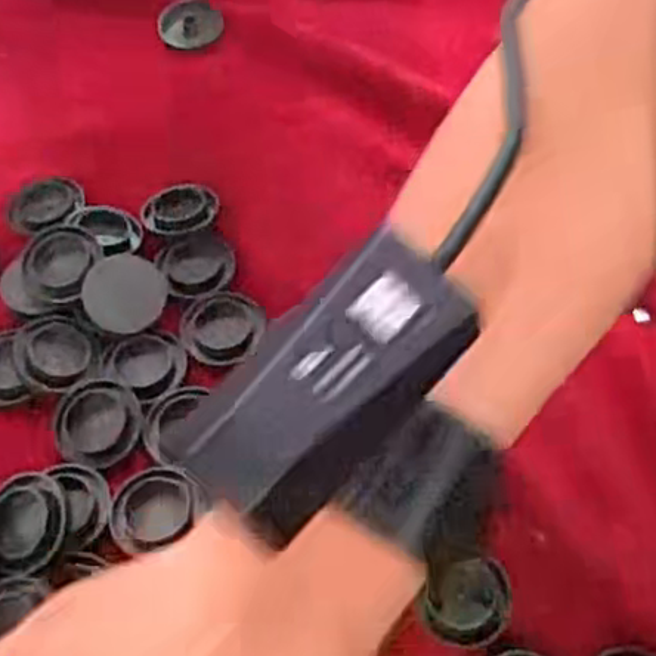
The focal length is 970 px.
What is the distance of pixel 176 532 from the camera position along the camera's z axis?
0.340m

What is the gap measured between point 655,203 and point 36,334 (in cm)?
23.8

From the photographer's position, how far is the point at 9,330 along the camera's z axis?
1.270 feet

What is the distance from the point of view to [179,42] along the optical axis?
48.2 cm

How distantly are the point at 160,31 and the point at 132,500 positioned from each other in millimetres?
253

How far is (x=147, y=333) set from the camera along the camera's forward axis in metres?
0.381

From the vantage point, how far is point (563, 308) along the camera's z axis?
24.7 centimetres

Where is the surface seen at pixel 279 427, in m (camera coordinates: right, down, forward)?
(-0.010, 0.019, 0.189)

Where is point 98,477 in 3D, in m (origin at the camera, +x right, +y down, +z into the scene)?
(-0.083, 0.053, 0.352)

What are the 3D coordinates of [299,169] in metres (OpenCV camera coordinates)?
(-0.014, -0.078, 0.466)

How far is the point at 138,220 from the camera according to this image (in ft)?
1.363

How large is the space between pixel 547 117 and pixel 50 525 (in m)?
0.213

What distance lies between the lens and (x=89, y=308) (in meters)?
0.380

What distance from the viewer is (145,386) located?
0.371 meters

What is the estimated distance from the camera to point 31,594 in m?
0.324

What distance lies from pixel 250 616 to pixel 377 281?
0.277 feet
